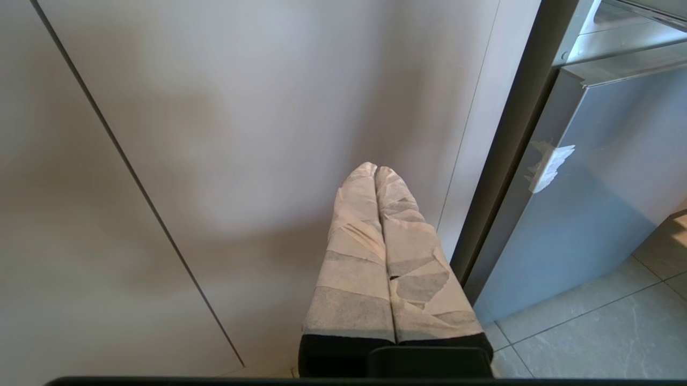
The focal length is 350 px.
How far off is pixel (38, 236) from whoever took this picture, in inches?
14.7
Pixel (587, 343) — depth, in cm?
98.5
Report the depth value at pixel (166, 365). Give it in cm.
67.9
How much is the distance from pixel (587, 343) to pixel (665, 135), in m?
0.657
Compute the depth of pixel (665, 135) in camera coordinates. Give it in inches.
24.1
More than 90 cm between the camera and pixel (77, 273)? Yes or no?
no
